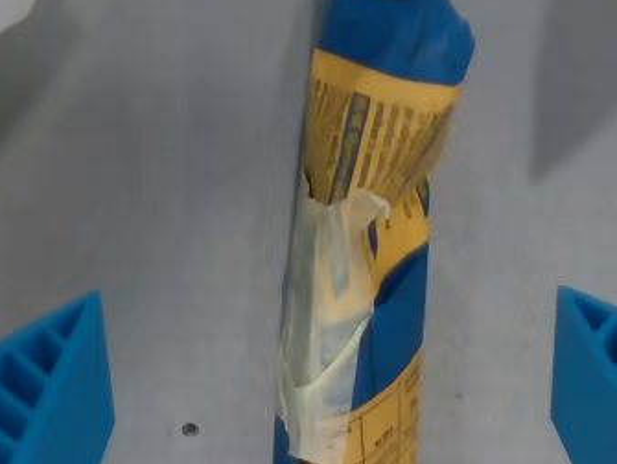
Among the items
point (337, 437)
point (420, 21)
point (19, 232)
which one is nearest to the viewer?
point (420, 21)

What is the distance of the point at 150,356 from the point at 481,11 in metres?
0.105

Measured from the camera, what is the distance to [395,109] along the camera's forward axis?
19.5 centimetres

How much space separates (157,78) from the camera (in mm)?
230

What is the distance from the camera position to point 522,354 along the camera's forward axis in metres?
0.253

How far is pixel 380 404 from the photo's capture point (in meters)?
0.224

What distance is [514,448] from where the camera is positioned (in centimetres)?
26.3

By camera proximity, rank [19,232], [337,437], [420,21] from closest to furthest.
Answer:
[420,21], [337,437], [19,232]

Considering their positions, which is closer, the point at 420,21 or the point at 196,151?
the point at 420,21

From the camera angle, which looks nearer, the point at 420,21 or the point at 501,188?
the point at 420,21

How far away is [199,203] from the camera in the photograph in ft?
0.788

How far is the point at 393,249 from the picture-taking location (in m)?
0.226

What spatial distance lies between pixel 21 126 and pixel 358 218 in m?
0.077

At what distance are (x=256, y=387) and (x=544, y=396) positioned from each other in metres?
0.067

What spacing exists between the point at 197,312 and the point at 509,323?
0.070 metres

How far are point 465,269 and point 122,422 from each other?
0.290 feet

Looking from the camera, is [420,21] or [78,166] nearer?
[420,21]

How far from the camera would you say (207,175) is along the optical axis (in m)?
0.238

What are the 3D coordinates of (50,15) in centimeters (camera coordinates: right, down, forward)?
(-5.1, -4.2, 22.6)

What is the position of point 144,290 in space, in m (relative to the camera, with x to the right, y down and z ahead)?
(-0.037, 0.013, 0.248)

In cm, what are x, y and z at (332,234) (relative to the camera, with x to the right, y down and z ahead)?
(0.4, 0.0, 20.3)

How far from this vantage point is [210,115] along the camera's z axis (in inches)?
9.17
